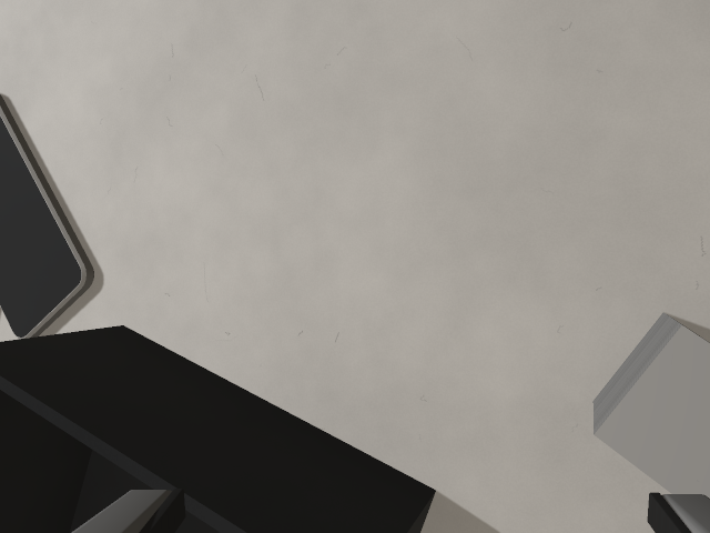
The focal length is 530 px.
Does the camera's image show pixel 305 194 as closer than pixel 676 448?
No

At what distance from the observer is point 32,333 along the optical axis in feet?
1.113

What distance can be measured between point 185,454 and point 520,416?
0.138 m

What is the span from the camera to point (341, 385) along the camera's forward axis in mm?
259

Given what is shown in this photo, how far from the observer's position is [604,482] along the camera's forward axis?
0.209 meters

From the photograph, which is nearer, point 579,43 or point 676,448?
point 676,448

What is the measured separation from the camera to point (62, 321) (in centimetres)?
33.9

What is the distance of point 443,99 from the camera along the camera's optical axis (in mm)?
236

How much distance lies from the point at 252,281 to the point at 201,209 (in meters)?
0.051

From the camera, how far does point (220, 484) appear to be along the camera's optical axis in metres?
0.199

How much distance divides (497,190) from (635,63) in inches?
2.89

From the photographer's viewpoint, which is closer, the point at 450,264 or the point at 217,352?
the point at 450,264

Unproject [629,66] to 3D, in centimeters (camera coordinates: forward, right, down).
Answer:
(20.3, 11.1, -8.1)

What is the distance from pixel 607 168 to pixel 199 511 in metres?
0.201

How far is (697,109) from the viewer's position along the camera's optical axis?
193mm

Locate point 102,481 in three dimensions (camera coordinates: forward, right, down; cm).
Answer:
(32.2, -14.7, 12.6)

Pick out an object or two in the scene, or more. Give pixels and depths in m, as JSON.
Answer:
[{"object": "phone", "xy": [11, 217], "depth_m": 0.345}, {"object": "block", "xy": [699, 418], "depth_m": 0.155}]

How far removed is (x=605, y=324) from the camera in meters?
0.208
